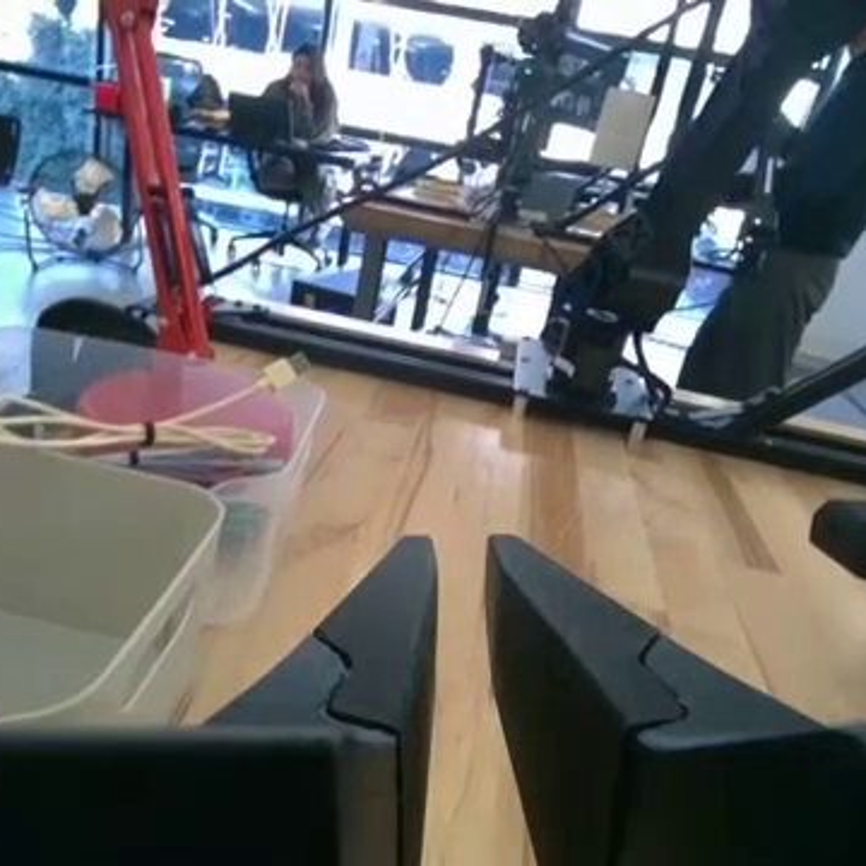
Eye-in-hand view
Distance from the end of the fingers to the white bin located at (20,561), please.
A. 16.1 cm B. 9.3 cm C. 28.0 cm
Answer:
C. 28.0 cm
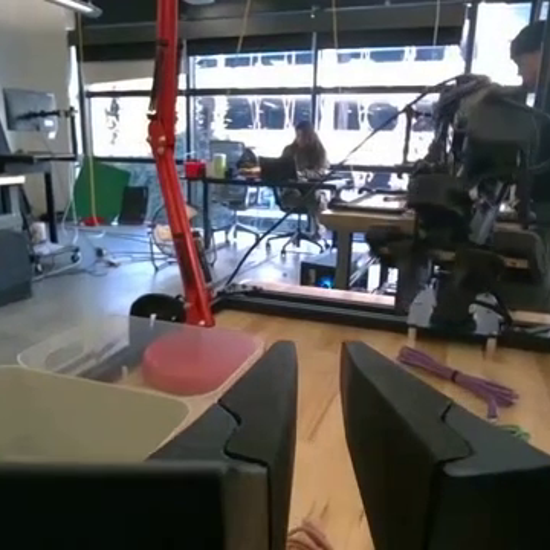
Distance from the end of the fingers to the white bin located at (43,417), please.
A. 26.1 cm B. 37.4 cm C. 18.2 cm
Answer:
B. 37.4 cm
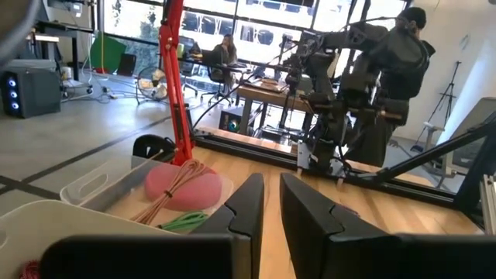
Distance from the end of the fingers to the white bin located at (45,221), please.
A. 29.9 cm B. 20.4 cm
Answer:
A. 29.9 cm
